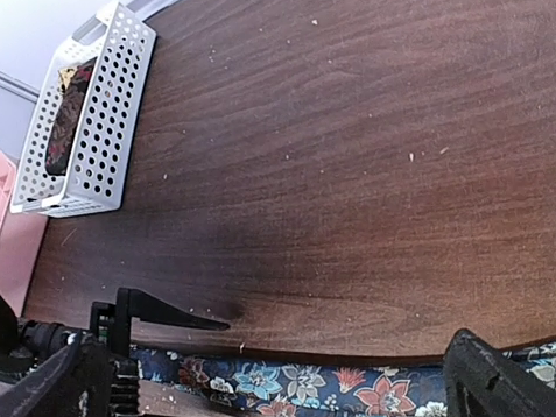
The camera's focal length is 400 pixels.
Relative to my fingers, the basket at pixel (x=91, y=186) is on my left.
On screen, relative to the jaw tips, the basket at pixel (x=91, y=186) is higher.
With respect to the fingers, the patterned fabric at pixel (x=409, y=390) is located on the right.
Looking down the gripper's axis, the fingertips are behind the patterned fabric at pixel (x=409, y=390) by 5.9 cm.
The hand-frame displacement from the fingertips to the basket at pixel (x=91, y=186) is 20.7 cm to the left, 12.1 cm down and 30.6 cm forward.
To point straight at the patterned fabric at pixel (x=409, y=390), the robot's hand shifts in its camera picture down.
